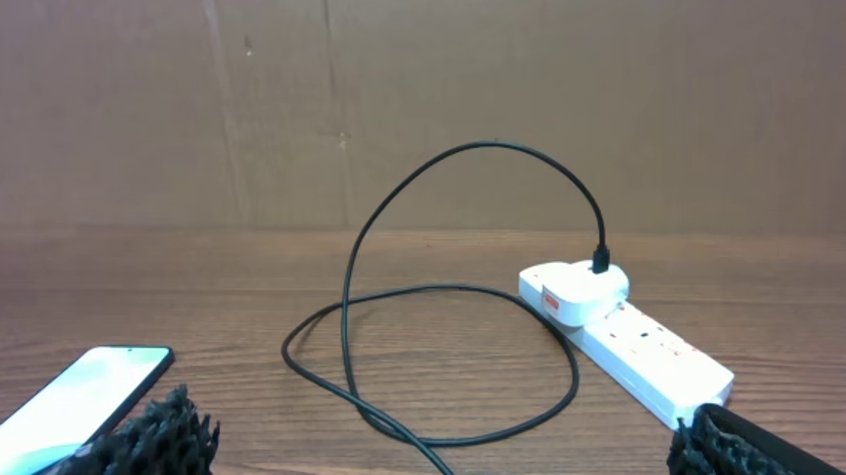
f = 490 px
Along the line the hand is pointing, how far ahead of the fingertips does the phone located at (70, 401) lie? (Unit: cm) About 20 cm
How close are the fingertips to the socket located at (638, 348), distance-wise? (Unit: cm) About 30 cm
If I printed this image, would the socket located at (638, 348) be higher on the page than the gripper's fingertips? Yes
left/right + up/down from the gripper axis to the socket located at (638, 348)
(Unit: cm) Right by 14 cm / down by 15 cm
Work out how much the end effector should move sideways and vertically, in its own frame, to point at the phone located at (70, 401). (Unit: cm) Left by 28 cm / down by 18 cm
